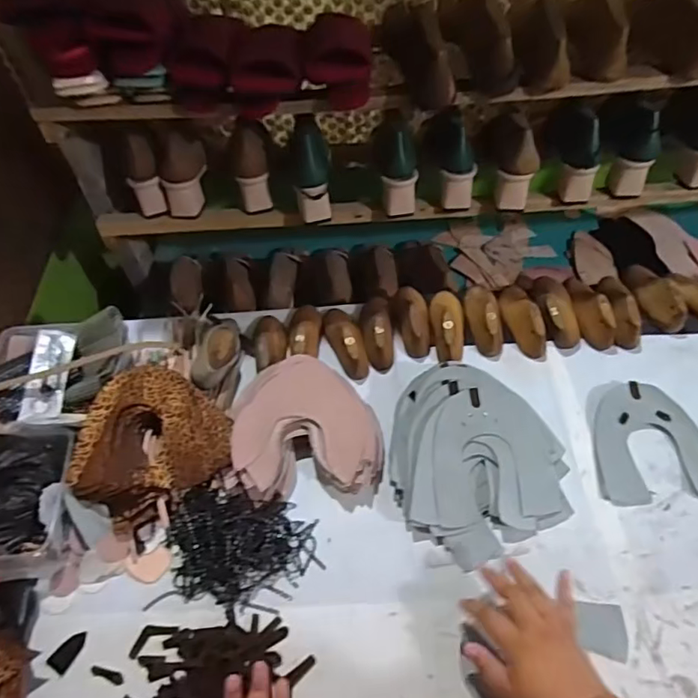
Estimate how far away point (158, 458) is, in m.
0.670
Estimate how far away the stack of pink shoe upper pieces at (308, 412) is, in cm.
72.4
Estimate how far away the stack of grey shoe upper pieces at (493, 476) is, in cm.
69.0
